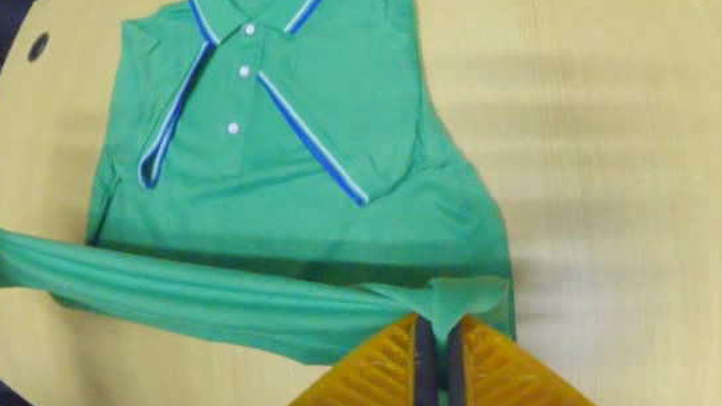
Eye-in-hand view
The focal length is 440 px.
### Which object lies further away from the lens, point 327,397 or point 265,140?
point 265,140

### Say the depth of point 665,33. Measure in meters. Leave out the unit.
0.242

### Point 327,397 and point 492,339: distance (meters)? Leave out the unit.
0.058

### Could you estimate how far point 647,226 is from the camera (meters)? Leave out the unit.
0.226

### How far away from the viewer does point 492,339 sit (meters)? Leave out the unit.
0.127

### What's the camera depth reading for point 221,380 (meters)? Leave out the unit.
0.290

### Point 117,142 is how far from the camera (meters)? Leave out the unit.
0.369

